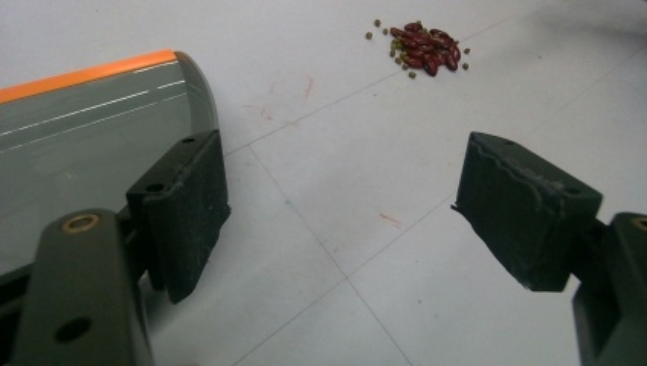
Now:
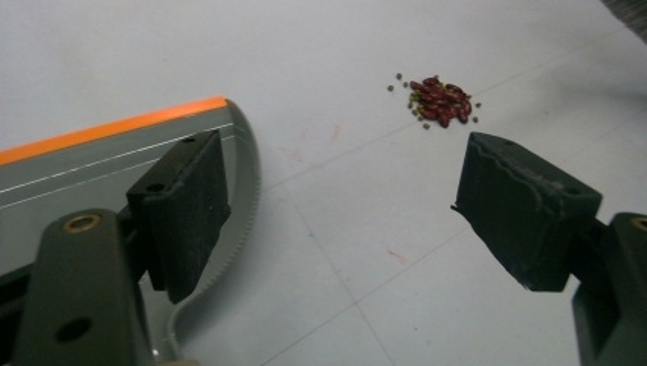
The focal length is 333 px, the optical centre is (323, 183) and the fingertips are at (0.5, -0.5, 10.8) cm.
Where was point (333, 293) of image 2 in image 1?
[319, 268]
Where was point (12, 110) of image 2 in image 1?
out of view
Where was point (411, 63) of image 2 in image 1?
[389, 7]
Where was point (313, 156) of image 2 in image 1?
[285, 112]
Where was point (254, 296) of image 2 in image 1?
[224, 279]
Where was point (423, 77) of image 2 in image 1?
[404, 22]
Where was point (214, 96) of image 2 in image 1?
[161, 50]
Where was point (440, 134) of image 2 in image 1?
[428, 84]
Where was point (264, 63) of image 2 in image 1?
[220, 12]
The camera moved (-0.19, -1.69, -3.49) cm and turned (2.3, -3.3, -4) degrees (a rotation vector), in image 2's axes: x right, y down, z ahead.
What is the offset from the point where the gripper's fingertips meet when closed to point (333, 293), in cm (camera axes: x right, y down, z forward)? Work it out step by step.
Match in image 1: (319, 268)
Lens distortion: small, but the parallax is too slight for a reliable depth
Depth by eye ≈ 19.7 cm
Right of the camera = (x - centre x) · depth / focal length = (333 - 323) · 19.7 / 333 = 0.6 cm
Down from the camera = (y - centre y) · depth / focal length = (293 - 183) · 19.7 / 333 = 6.5 cm
Offset = (right, down, depth) - fingertips = (0.6, 6.5, 19.7) - (0.5, -0.5, 10.8) = (0.1, 7.0, 8.9) cm
If I closed now, would that point be between the fingertips? no
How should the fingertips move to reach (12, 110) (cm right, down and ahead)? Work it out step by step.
Match in image 1: out of view, so can't triangulate
Depth by eye ≈ 22.1 cm
Right of the camera ≈ -20.9 cm
Down from the camera ≈ -4.9 cm
Offset = (right, down, depth) - fingertips = (-20.9, -4.9, 22.1) - (0.5, -0.5, 10.8) = (-21.4, -4.4, 11.3) cm
If I closed now, would that point be between the fingertips? no
